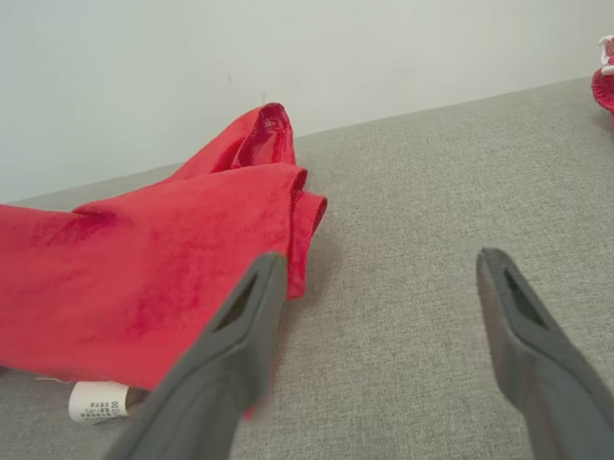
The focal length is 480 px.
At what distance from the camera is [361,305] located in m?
0.24

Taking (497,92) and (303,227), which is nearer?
(303,227)

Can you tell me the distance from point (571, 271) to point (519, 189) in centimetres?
8.0

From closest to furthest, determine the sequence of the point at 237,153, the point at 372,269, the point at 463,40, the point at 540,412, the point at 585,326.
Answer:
the point at 540,412
the point at 585,326
the point at 372,269
the point at 237,153
the point at 463,40

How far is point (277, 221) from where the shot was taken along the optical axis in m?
0.25

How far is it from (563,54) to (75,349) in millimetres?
617

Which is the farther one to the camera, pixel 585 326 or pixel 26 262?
pixel 26 262

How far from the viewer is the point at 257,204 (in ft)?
0.85

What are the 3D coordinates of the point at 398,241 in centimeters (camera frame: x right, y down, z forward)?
(5.2, 0.6, 26.8)

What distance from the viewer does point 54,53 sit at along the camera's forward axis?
2.201ft

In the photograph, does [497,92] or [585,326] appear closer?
[585,326]

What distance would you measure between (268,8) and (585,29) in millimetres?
394

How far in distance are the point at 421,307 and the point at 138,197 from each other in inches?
6.23

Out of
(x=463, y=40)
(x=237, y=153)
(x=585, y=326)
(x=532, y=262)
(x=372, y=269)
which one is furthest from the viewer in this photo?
(x=463, y=40)

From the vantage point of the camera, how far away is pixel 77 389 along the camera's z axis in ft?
0.74

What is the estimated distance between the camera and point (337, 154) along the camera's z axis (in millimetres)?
408

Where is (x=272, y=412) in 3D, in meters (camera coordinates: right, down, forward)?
(-0.014, 0.078, 0.205)

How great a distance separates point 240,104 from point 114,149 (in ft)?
0.64

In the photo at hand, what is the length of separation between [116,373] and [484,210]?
20.6cm

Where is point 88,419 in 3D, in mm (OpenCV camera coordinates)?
(-96, 85, 228)

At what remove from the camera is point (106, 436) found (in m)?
0.22

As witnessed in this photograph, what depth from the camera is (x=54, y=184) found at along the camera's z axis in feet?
2.51

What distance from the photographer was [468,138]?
1.180ft
